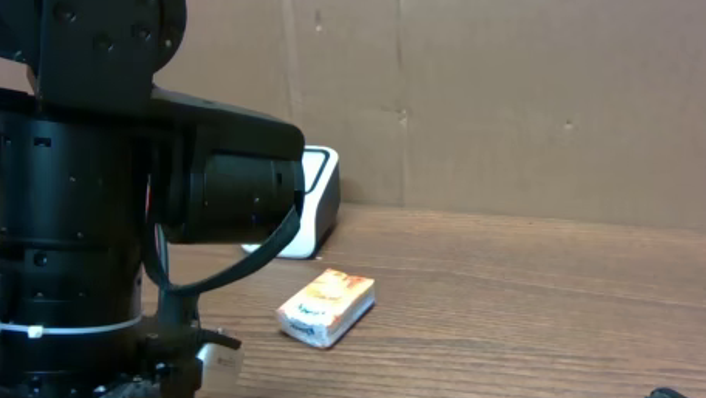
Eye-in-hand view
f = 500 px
The depth at the point at <401, 25> is five hundred seventy-seven millimetres.
The depth at the point at <59, 270> is two hundred seven millimetres.
The depth at the point at <609, 194> is five hundred sixty-two millimetres.
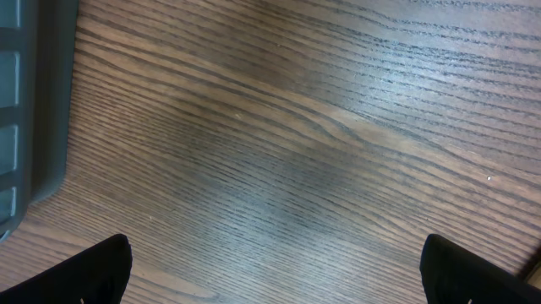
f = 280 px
The depth at the point at <77, 105> is one hundred eighty-one millimetres.
The depth at the point at <450, 150> is one hundred fifty-four millimetres.
The depth at the point at <450, 171> is one hundred fifty-seven millimetres.
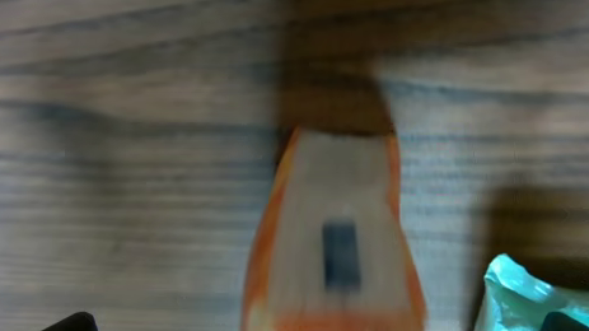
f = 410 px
The depth at the point at <538, 318> is ninety-nine millimetres.
The depth at the point at <470, 71> is eighty-three millimetres.
The depth at the point at <546, 288> is one hundred six millimetres.
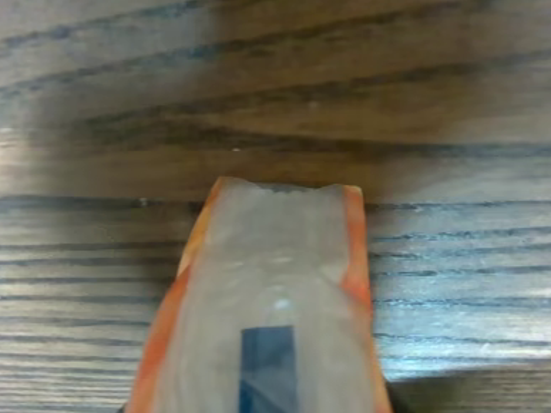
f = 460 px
The depth at the point at <235, 279> is sixty-one millimetres.
The depth at the point at <151, 136> is seventy-three millimetres.
The depth at the point at <256, 380> is fifty-three millimetres.
